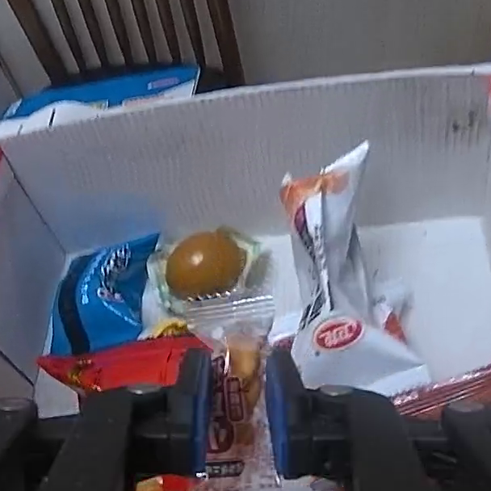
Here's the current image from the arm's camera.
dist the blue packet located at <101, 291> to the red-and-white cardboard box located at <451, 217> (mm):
207
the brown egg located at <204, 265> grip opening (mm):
46
